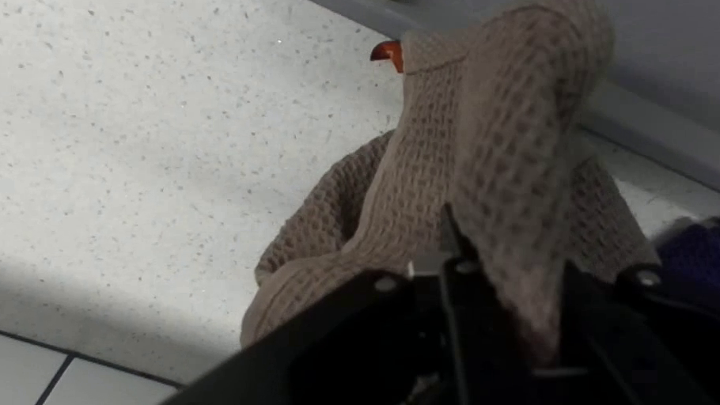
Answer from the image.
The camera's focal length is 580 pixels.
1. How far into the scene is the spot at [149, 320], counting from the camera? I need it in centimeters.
41.2 cm from the camera.
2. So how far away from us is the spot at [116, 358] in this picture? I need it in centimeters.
Estimated at 44.1 cm.
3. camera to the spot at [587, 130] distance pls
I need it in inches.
Close to 10.8 in.
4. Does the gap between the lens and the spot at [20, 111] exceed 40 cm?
No.
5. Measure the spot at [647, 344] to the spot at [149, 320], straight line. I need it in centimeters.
The distance is about 37.8 cm.
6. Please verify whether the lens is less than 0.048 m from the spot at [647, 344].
No.
